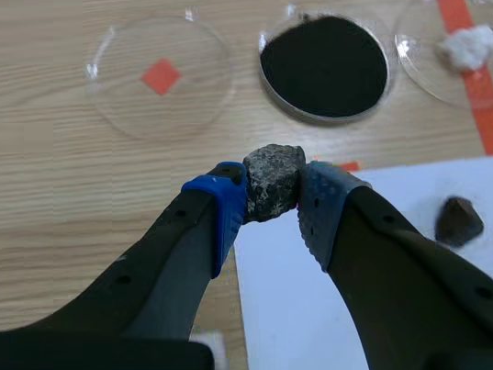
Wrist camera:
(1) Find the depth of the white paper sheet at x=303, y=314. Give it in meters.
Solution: I'd estimate 0.189 meters.
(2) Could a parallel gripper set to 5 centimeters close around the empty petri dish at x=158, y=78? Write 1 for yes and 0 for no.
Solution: 0
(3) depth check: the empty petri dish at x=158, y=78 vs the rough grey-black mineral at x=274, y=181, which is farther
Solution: The empty petri dish is further.
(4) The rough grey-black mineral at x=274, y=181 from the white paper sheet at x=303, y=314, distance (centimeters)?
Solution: That's roughly 8.8 centimeters.
